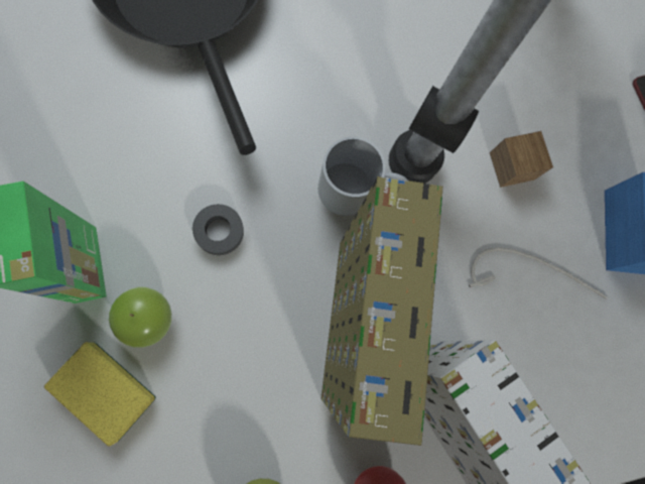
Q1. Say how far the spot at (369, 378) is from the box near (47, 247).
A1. 12.9 inches

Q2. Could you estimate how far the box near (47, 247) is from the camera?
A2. 19.2 inches

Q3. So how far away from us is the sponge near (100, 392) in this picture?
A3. 23.0 inches

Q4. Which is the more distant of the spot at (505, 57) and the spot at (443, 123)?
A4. the spot at (443, 123)

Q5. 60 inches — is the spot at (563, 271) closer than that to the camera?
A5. yes

